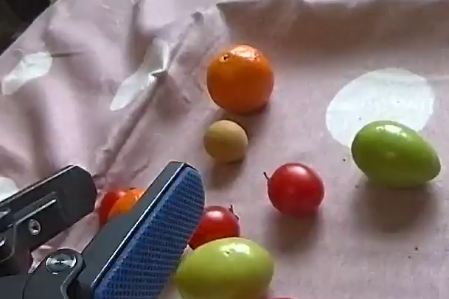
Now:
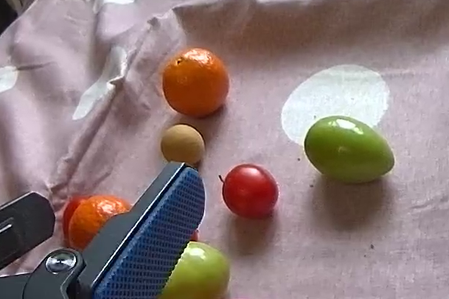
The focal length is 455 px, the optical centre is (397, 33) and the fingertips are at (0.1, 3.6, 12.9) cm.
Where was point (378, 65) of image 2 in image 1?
[424, 71]
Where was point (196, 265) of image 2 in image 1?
[241, 261]
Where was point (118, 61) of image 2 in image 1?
[160, 54]
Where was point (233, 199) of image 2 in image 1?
[279, 196]
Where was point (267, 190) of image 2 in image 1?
[313, 189]
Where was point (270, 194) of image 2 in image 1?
[317, 193]
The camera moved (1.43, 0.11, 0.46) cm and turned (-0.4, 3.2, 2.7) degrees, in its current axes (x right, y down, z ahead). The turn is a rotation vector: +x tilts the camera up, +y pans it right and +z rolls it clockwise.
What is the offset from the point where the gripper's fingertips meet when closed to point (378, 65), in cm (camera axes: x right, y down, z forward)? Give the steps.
Match in image 1: (424, 71)
Lens distortion: small
With the camera's turn undone = (424, 71) rotated by (0.4, -3.2, -2.7) degrees = (400, 67)
Parallax in x = 400 - 378 = 22 px
Pixels from centre = 400 - 397 = 3 px
Depth = (focal length * move right - pixels from centre * move ahead) / parallax = (455 * 1.43 - 3 * 0.46) / 22 = (650.65 - 1.38) / 22 = 649.27 / 22 = 29.5 cm
Right of the camera = (x - centre x) * depth / focal length = (378 - 397) * 29.5 / 455 = -1.2 cm
Down from the camera = (y - centre y) * depth / focal length = (65 - 33) * 29.5 / 455 = 2.1 cm
Offset = (right, down, depth) - fingertips = (-1.2, 2.1, 29.5) - (0.1, 3.6, 12.9) = (-1.3, -1.5, 16.6) cm
Between the fingers? no
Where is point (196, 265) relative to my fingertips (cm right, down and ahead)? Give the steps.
Match in image 1: (241, 261)
Lens distortion: too large to triangulate
Depth ≈ 16.4 cm
Right of the camera ≈ -8.6 cm
Down from the camera ≈ 10.0 cm
Offset = (right, down, depth) - fingertips = (-8.6, 10.0, 16.4) - (0.1, 3.6, 12.9) = (-8.7, 6.4, 3.5) cm
Between the fingers? no
